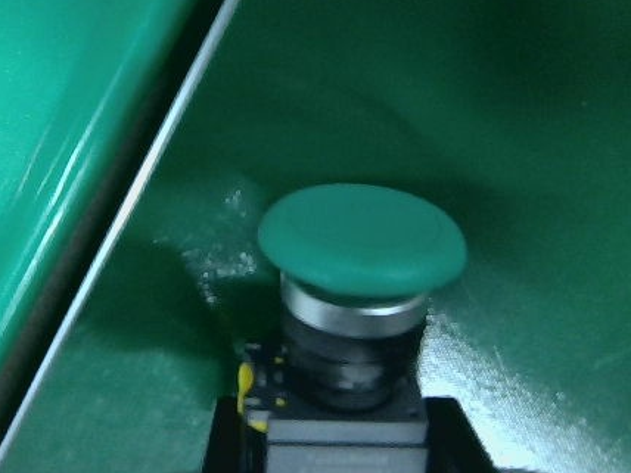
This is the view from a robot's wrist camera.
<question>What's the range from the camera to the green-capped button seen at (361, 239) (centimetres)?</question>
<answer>Around 13.5 centimetres.</answer>
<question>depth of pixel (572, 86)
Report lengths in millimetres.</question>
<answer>Around 142 millimetres.</answer>
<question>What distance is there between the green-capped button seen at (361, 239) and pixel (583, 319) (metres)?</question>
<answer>Around 0.061 metres.</answer>
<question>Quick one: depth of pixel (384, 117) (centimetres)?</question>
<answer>Around 13.9 centimetres.</answer>
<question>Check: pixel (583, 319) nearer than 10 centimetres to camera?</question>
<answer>Nope.</answer>
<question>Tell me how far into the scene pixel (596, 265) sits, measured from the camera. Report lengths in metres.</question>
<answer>Around 0.157 metres.</answer>
